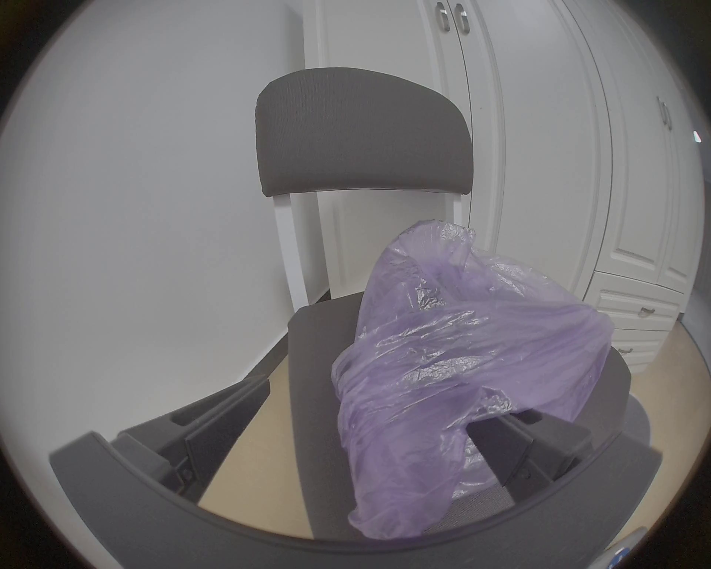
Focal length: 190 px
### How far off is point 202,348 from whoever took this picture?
It's roughly 0.437 meters from the lens.

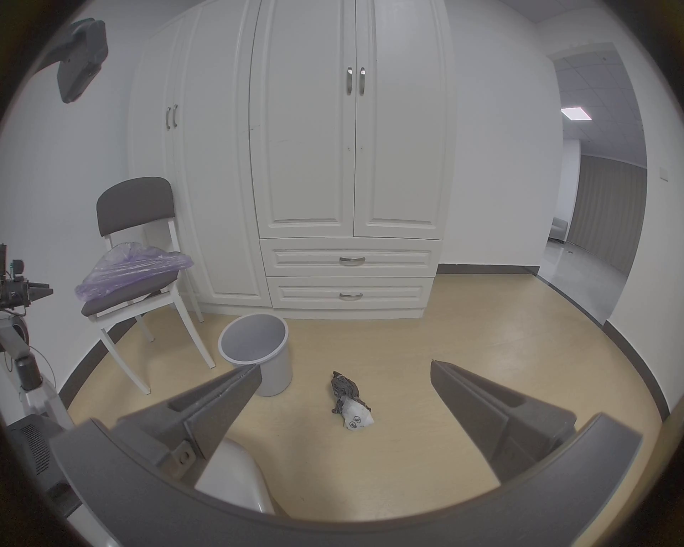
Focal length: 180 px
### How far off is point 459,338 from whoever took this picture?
It's roughly 0.809 meters from the lens.

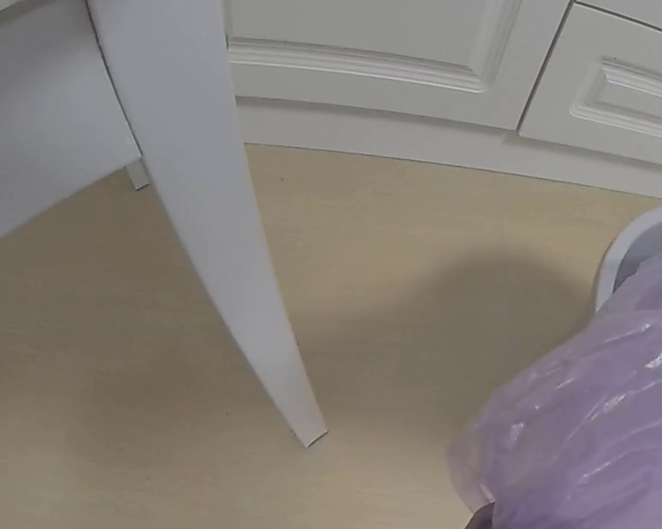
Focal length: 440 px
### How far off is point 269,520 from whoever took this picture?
It's roughly 0.368 meters from the lens.

